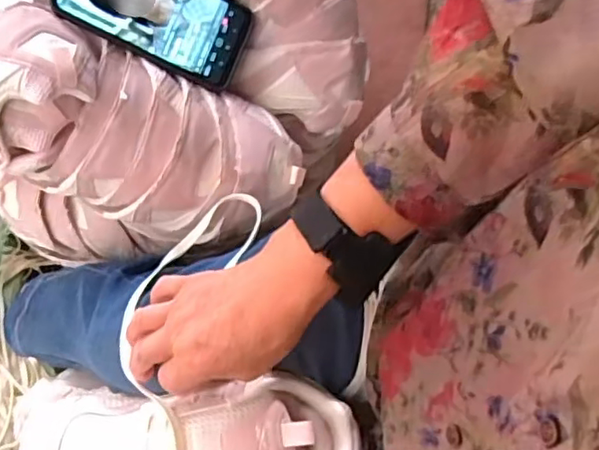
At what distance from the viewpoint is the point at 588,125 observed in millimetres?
293

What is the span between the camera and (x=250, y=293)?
1.215ft

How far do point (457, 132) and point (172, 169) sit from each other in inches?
10.09

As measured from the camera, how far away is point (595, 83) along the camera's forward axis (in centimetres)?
28.0

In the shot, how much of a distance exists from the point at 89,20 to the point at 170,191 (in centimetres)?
16.0

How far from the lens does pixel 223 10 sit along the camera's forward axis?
55.2 centimetres

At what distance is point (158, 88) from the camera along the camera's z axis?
513 millimetres

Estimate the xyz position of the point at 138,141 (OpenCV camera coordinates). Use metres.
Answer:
(-0.135, -0.069, 0.499)

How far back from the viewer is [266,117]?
0.574 m

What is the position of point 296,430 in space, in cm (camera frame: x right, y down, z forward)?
(-0.4, 14.1, 42.1)

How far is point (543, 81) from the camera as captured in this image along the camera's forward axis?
29.0 cm

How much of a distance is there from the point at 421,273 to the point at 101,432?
0.249 meters

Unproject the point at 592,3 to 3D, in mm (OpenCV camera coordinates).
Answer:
(118, -91, 288)

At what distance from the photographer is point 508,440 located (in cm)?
30.7

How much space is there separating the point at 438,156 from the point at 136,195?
293mm

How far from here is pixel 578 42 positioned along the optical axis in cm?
28.5
